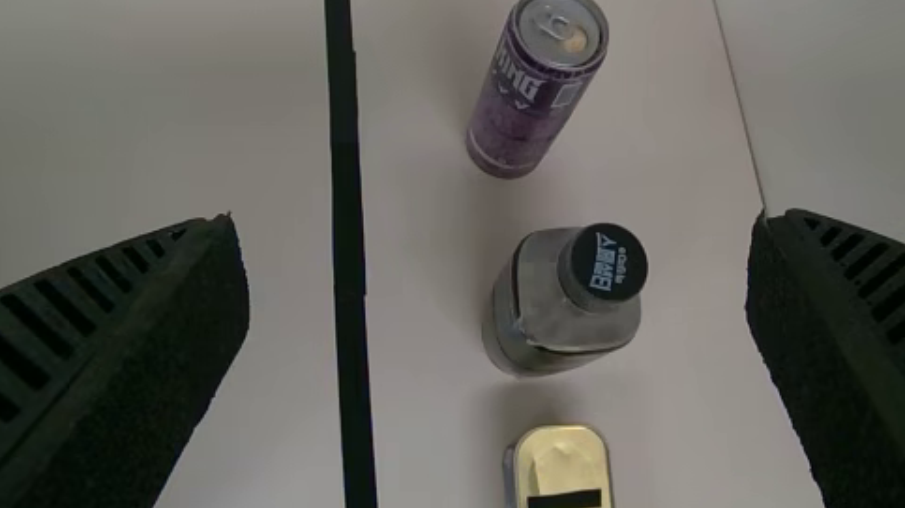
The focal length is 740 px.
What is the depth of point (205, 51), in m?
0.50
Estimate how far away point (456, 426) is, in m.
0.45
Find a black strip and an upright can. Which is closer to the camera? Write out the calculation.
Black strip: pixel (349, 207), depth ≈ 48.7 cm
Upright can: pixel (529, 94), depth ≈ 41.4 cm
Depths: 41.4 < 48.7
Closer to the camera: upright can
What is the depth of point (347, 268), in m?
0.47
